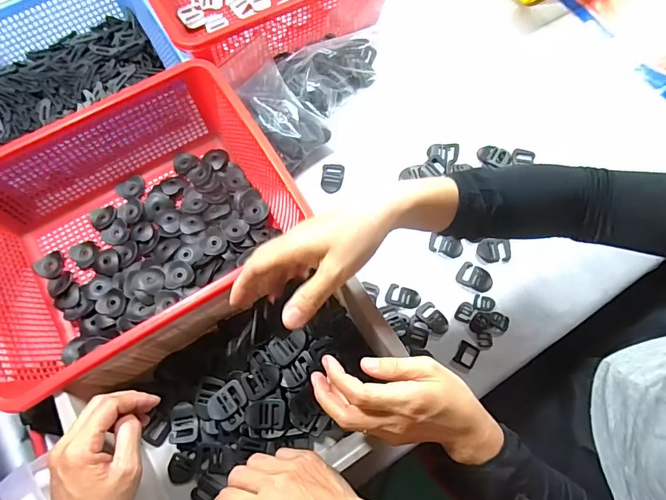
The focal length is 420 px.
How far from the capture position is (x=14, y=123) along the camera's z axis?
0.571 meters

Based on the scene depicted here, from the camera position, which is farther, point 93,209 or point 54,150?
point 93,209

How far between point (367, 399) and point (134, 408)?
0.649 feet

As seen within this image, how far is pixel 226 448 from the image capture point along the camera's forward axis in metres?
0.448

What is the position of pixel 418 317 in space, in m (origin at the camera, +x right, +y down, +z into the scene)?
(0.104, 0.083, 0.506)

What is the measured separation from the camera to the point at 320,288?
312 millimetres

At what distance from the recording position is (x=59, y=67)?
1.994 ft

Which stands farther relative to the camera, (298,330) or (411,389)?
(298,330)

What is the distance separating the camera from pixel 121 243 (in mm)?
530

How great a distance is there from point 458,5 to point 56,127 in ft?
2.012

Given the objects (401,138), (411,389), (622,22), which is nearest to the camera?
(411,389)

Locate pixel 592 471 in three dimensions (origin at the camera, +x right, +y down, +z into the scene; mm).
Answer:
(308, 262, 492)

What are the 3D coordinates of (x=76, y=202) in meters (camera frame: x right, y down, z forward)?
(-0.341, -0.063, 0.551)

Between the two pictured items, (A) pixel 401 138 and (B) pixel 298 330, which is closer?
(B) pixel 298 330

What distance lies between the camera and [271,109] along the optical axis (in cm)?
54.6

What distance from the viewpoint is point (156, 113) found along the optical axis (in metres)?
0.527

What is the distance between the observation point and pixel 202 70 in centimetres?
49.7

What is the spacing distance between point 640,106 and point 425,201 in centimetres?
52.5

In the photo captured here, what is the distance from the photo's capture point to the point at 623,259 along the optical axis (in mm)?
525

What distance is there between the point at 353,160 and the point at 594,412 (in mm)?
450

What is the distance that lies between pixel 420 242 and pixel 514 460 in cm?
26.5

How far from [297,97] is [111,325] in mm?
369

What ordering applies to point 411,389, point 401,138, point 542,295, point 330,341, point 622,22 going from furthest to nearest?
point 622,22
point 401,138
point 542,295
point 330,341
point 411,389
